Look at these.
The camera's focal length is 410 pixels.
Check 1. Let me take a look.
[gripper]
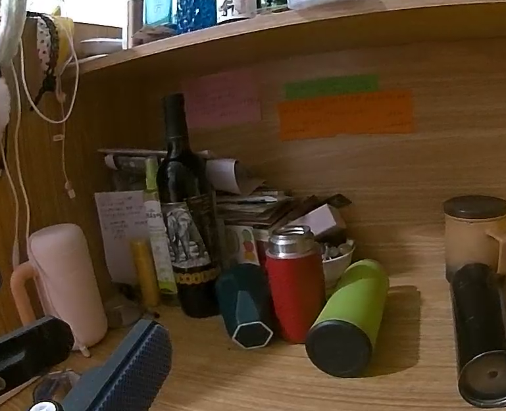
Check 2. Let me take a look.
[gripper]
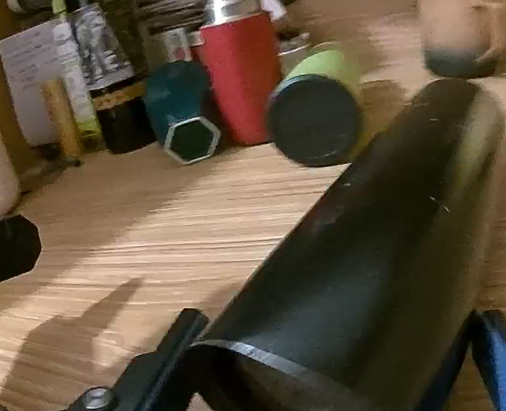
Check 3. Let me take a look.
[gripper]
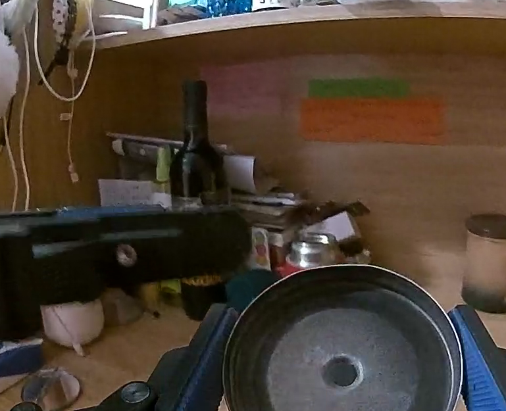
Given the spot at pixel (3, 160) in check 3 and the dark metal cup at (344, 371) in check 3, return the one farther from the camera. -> the spot at pixel (3, 160) in check 3
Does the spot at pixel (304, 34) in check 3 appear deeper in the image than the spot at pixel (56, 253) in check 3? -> yes
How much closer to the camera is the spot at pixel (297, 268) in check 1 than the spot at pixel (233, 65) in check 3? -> 21 cm
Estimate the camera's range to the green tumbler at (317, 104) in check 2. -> about 26 cm
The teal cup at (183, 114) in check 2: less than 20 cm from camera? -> no
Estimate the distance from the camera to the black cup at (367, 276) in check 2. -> about 9 cm
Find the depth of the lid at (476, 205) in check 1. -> about 47 cm
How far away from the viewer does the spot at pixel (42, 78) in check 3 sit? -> about 44 cm
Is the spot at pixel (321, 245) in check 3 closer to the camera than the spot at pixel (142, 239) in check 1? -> yes
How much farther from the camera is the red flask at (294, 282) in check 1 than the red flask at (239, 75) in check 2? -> 11 cm
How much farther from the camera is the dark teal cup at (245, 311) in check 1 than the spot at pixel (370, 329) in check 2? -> 36 cm
